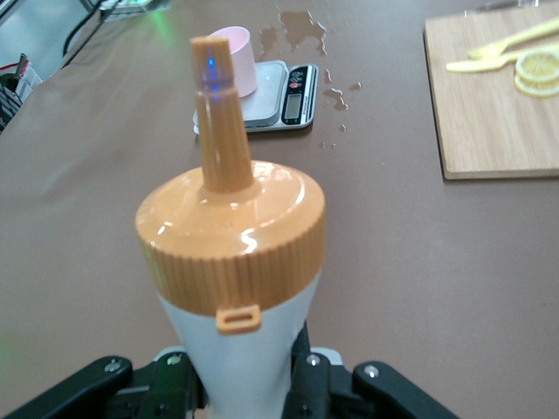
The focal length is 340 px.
The bottle near (231, 236) is less than 10 cm from camera, true?
(A) Yes (B) No
-> (A)
Find the depth of the spot at pixel (265, 146).
(A) 29.7 cm (B) 53.7 cm (C) 175.3 cm (D) 97.0 cm
-> (B)
Report the depth value at the spot at pixel (341, 377).
(A) 11.4 cm (B) 7.8 cm
-> (A)
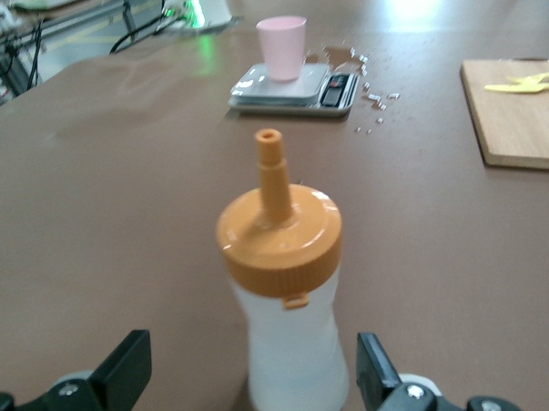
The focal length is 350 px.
The spot at pixel (374, 256) is less than 80 cm from camera, true?
(A) Yes (B) No
-> (A)
Find the depth of the sauce bottle near (286, 310).
(A) 8.9 cm (B) 14.9 cm
-> (B)
Report the depth value at the spot at pixel (175, 321).
(A) 20.8 cm (B) 29.9 cm
-> (B)
